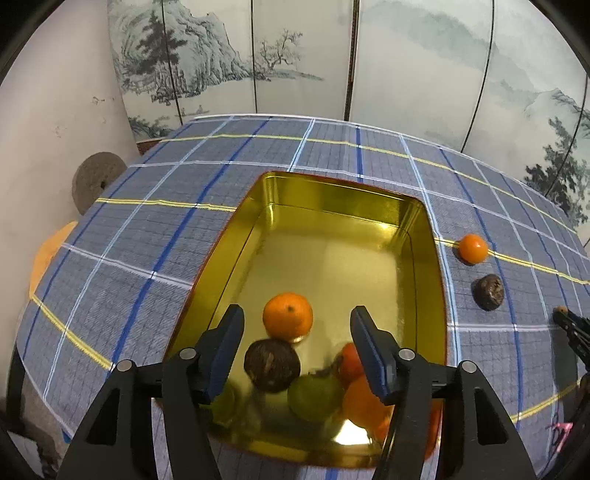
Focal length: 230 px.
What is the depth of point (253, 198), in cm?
21.6
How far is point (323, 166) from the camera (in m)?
0.33
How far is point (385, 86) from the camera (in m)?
0.59
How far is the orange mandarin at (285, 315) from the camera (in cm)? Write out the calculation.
Actual size ≈ 3.7 cm
Endpoints: (263, 308), (312, 324)
Size in pixels = √((312 - 263)² + (324 - 308)²) = 52 px
Distance = focal length × actual size / size in pixels = 230 × 3.7 / 52 = 16.4 cm
